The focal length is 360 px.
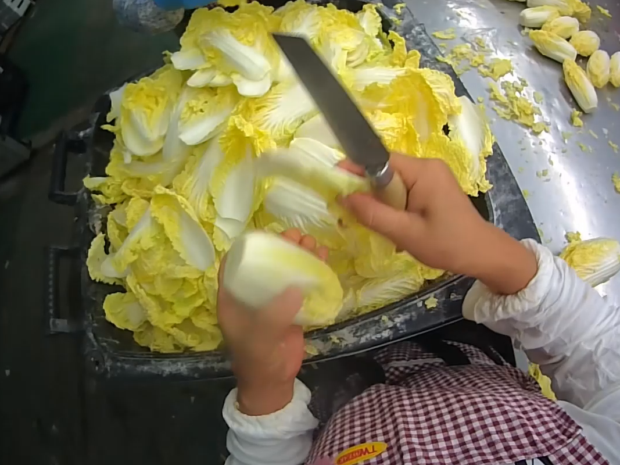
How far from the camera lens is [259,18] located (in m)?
0.40

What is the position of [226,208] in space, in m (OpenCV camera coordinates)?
(-0.100, -0.029, 0.422)

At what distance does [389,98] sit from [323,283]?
0.728ft

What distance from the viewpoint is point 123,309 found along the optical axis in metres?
0.48

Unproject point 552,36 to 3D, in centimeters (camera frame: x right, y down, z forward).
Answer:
(49.3, -35.6, 49.8)

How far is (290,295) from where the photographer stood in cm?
25.7

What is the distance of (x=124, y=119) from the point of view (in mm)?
448

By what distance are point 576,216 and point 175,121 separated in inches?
25.00

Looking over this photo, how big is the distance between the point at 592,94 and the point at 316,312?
0.63 metres

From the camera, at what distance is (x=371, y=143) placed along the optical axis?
0.698 feet

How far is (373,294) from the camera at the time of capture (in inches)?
15.50

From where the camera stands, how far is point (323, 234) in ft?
1.17

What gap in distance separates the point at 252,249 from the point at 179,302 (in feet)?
0.79

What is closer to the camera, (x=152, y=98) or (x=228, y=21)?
(x=228, y=21)

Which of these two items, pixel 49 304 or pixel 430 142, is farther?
pixel 49 304

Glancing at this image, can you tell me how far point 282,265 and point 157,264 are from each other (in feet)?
0.83

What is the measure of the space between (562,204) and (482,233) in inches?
15.64

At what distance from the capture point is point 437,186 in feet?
0.74

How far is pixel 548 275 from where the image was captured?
240mm

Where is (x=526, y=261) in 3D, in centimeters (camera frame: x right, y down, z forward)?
(16.8, 2.5, 23.9)
